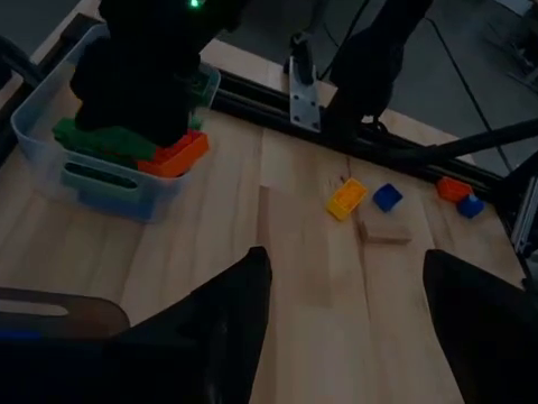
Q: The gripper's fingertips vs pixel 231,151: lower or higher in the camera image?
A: lower
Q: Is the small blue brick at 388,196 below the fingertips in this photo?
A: no
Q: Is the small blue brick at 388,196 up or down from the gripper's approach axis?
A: down
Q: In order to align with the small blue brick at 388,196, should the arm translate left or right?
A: right
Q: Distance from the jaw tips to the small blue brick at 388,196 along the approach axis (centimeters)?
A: 41.4
